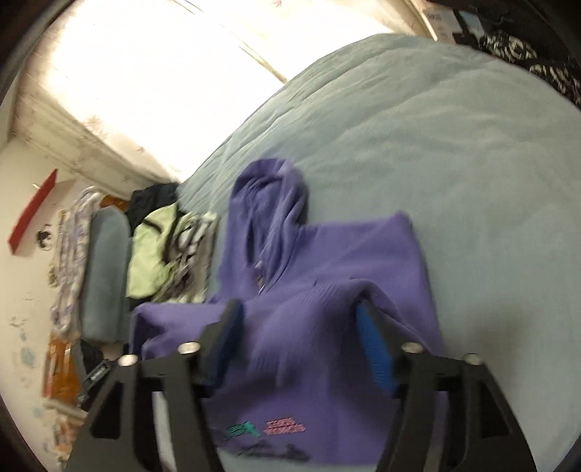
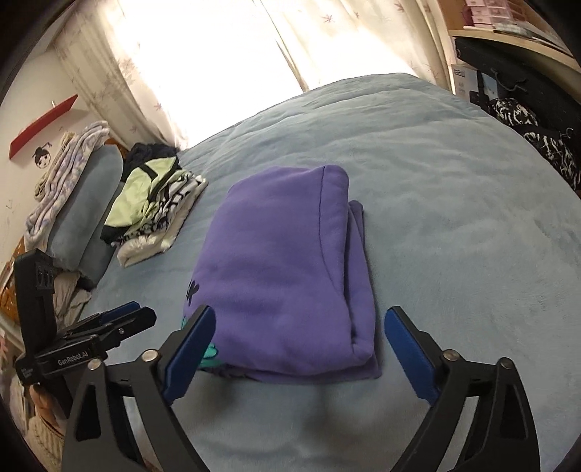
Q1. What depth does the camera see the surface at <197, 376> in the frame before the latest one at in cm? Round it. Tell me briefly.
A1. Roughly 6 centimetres from the viewpoint.

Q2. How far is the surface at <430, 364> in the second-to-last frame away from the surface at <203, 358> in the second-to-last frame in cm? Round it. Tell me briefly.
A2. Around 8 centimetres, point to point.

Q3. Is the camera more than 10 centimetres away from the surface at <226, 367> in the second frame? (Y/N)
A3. Y

